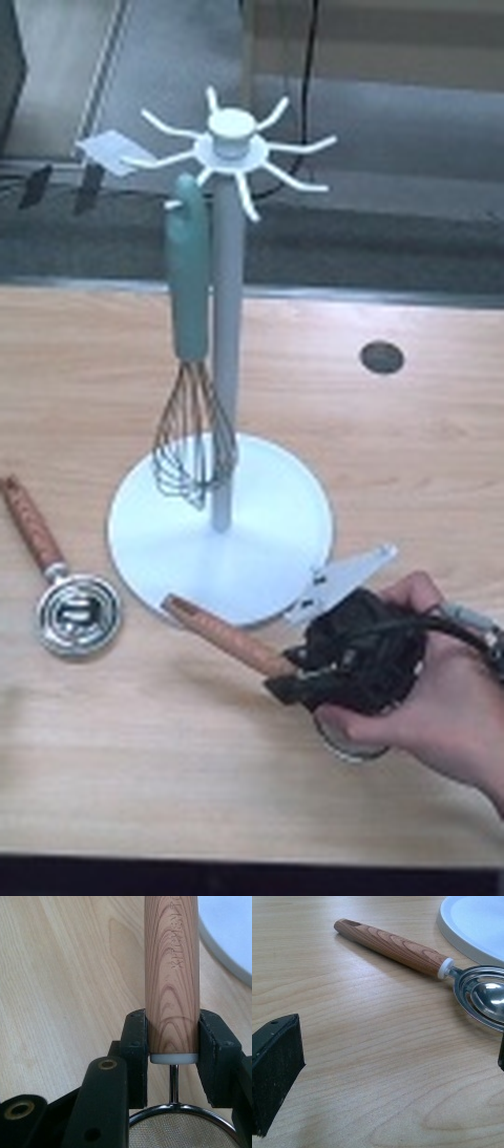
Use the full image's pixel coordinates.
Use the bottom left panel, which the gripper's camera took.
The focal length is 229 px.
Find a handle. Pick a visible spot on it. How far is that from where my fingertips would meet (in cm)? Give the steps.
Where the fingertips would meet: pixel (176, 1035), depth ≈ 11.2 cm
Handle: pixel (172, 975), depth ≈ 9.4 cm
Forward = object depth − fingertip depth = 9.4 − 11.2 = -1.8 cm
Right of the fingertips ≈ -0.3 cm
Down from the fingertips ≈ -2.6 cm
Straight-line distance = √(forward² + right² + down²) = √((-1.8)² + (-0.3)² + (-2.6)²) = 3.2 cm
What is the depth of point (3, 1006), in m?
0.175
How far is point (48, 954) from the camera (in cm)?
18.1
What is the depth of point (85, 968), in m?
0.173
